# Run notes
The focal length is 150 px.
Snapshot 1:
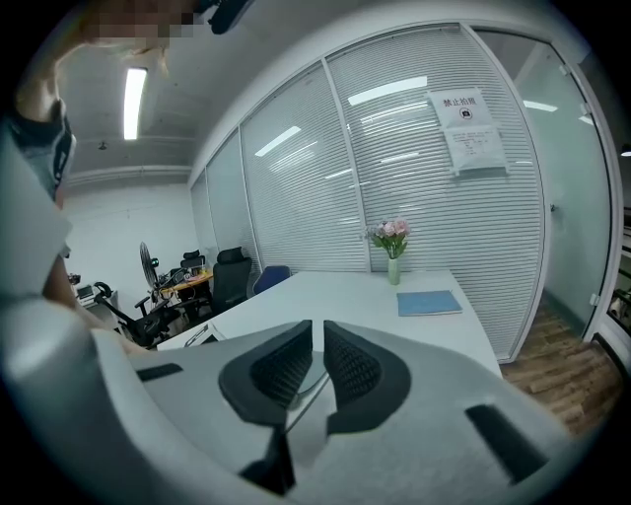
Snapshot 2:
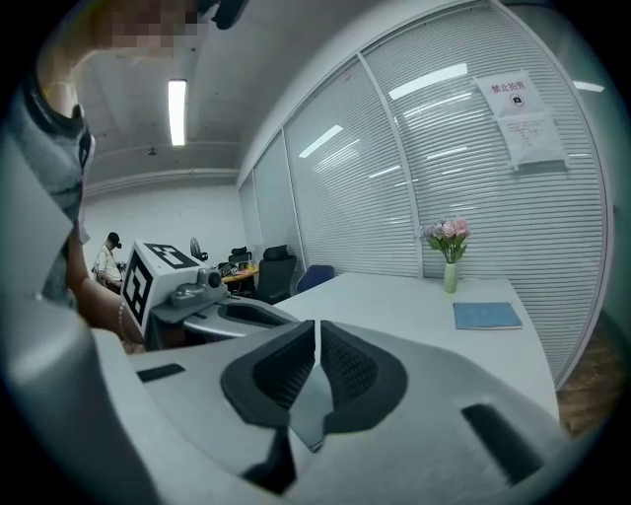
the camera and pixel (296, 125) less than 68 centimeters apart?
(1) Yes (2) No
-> 2
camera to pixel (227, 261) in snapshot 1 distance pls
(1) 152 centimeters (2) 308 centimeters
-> 1
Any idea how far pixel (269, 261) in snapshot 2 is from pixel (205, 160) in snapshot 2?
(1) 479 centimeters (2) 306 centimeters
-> 2
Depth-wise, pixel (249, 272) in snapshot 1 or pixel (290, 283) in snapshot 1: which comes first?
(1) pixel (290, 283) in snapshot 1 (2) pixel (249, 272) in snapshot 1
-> 1
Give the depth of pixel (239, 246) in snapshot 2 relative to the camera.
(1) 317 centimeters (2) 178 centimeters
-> 1
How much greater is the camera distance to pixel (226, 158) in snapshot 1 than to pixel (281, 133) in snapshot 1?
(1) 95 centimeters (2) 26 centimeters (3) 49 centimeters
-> 3
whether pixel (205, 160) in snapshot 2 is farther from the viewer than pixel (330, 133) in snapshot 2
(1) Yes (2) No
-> 1
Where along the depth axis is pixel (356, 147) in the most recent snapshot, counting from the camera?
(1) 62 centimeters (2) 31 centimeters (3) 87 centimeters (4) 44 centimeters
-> 3
